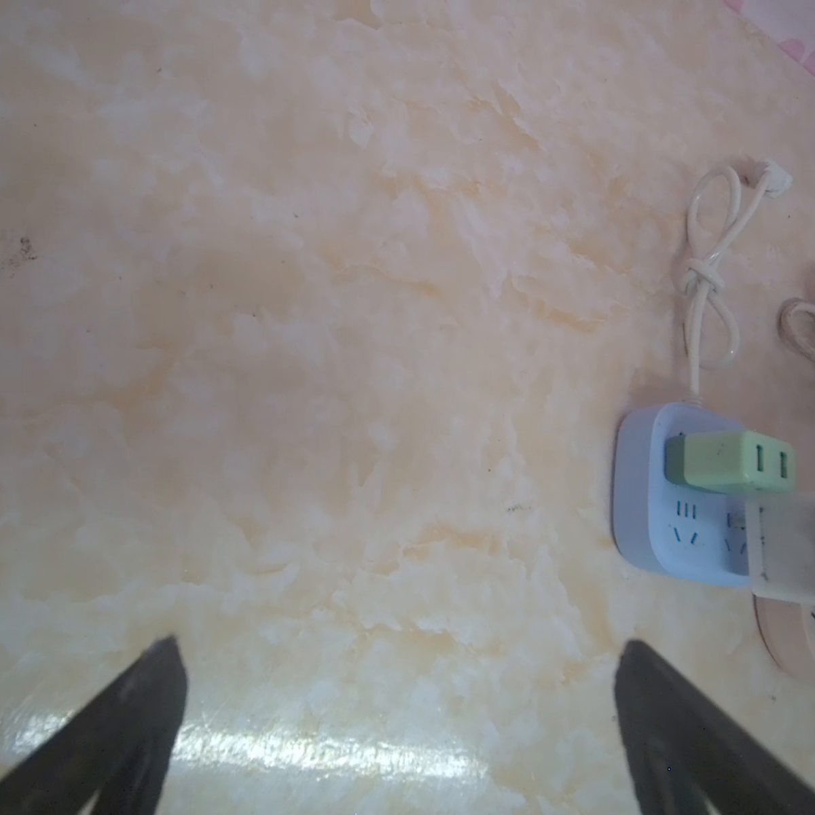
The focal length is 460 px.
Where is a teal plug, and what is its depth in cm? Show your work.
Pixel: (736, 462)
Edge pixels: (729, 430), (731, 493)
Size in the image = √((731 − 729)² + (493 − 430)²) = 63 px
Actual size ≈ 3.1 cm
Depth = focal length × actual size / size in the image = 460 × 3.1 / 63 = 22.6 cm
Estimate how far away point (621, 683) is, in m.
0.092
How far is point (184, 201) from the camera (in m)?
0.224
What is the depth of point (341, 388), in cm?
23.8
